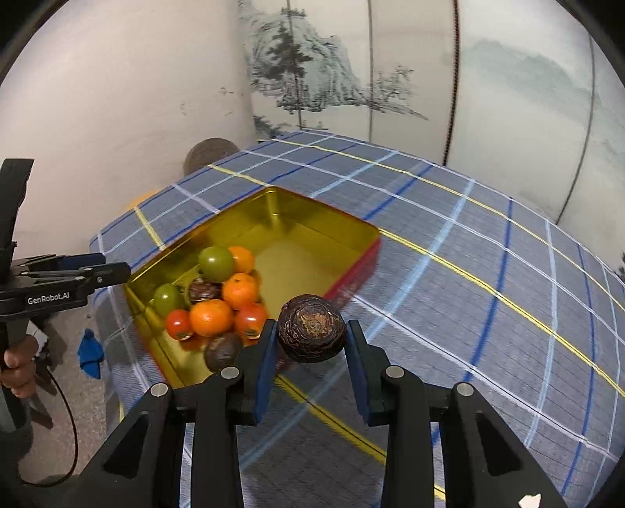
> the point at [392, 87] or the tin near [335, 222] nearer to camera
Tell me briefly.
The tin near [335, 222] is in front.
> the desk near [488, 296] further than 10cm from cam
Reply YES or NO.
YES
> I'd like to know the distance between the tin near [335, 222] and the point at [376, 129]. Round it. Tell me briefly.
That's roughly 100cm.
> Range to the point at [376, 129]? Round it. Tell me briefly.
Estimated at 101cm.
> When you look at this picture and think about how far things are from the camera, which would you say is nearer, the point at [340, 89] or the point at [166, 205]? Tell me briefly.
Going with the point at [166, 205].
